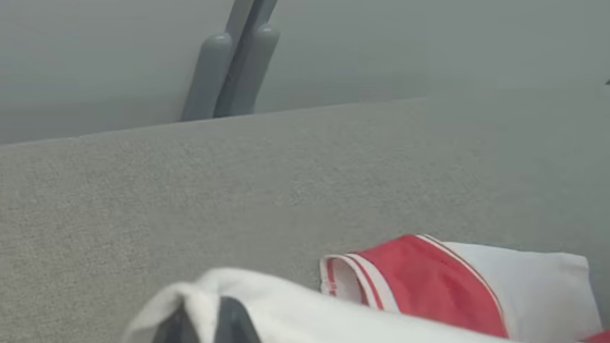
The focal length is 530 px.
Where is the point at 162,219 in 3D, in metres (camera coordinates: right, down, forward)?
(-0.084, 0.028, 0.310)

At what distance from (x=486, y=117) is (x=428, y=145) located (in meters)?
0.107

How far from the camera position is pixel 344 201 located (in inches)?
15.26

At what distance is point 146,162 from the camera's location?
1.119ft

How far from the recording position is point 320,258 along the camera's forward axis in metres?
0.338

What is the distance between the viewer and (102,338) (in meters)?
0.242

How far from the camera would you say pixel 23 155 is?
30.9cm

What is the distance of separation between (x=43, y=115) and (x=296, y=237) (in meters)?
0.366

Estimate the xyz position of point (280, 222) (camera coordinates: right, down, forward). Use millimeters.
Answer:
(-16, 33, 347)

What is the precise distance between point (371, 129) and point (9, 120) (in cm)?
37.4

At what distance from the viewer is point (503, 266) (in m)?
0.399

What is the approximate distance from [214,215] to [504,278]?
0.210 m

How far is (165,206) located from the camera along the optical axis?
1.045ft

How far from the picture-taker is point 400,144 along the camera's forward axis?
1.548 ft

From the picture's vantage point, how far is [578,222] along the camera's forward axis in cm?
50.3

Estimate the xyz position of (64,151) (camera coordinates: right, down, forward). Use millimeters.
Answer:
(-149, -14, 324)
